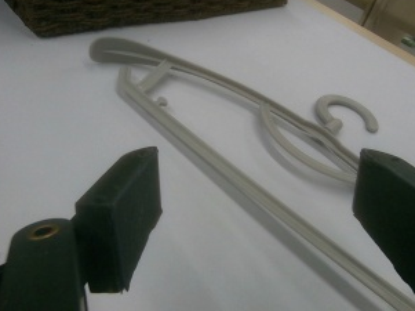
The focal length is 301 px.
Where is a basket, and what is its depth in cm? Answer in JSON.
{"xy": [146, 0], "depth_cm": 34.1}
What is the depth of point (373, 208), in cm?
9.3
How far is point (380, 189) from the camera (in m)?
0.089
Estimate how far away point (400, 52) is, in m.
0.465
